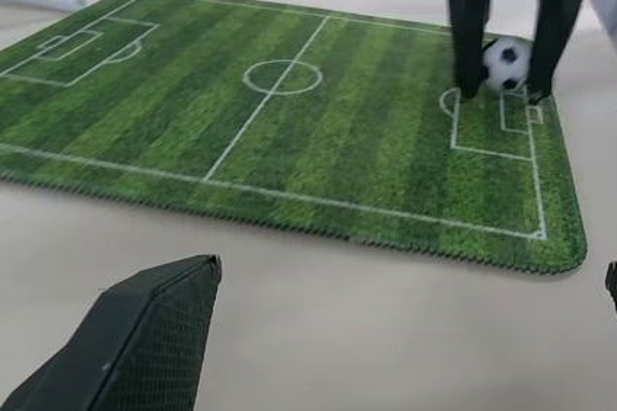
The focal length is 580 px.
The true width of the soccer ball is 0.7 inches.
